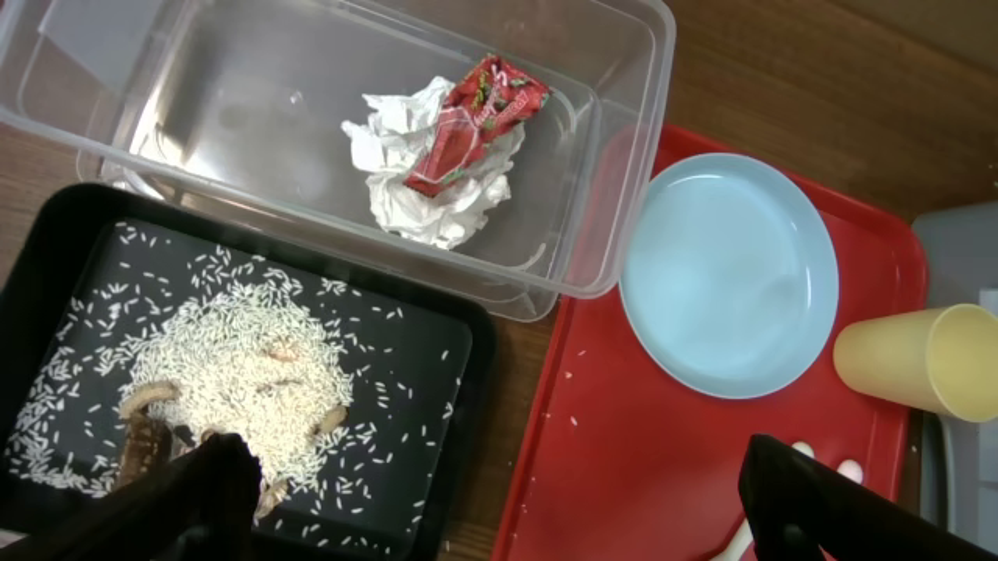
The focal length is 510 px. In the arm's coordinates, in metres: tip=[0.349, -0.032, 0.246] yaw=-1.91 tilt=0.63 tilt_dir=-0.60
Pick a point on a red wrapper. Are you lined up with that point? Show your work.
Red wrapper: pixel (496, 98)
Going straight down, the gripper lands at: (426, 386)
Gap right in the image ≈ 0.040 m
Gap up in the image ≈ 0.199 m
Image right, in the arm's axes = (cos(yaw), sin(yaw)) = (cos(-1.91), sin(-1.91)) = (-0.333, -0.943)
Image up, in the arm's axes = (-sin(yaw), cos(yaw)) = (0.943, -0.333)
Move = gap right * image right + gap up * image up = 0.040 * (-0.333, -0.943) + 0.199 * (0.943, -0.333) = (0.174, -0.104) m
Goal = tip + move = (0.349, -0.032) + (0.174, -0.104) = (0.523, -0.136) m
Length of the move = sqrt(0.174^2 + (-0.104)^2) = 0.203 m
Lined up (within 0.02 m)? 0.203 >= 0.02, so no
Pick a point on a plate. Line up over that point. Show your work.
Plate: pixel (729, 281)
Going straight down, the gripper lands at: (426, 386)
Gap right in the image ≈ 0.231 m
Gap up in the image ≈ 0.082 m
Image right, in the arm's axes = (cos(yaw), sin(yaw)) = (cos(-1.91), sin(-1.91)) = (-0.333, -0.943)
Image up, in the arm's axes = (-sin(yaw), cos(yaw)) = (0.943, -0.333)
Move = gap right * image right + gap up * image up = 0.231 * (-0.333, -0.943) + 0.082 * (0.943, -0.333) = (0.000, -0.245) m
Goal = tip + move = (0.349, -0.032) + (0.000, -0.245) = (0.349, -0.277) m
Length of the move = sqrt(0.000^2 + (-0.245)^2) = 0.245 m
Already lined up (within 0.02 m)? 0.245 >= 0.02, so no
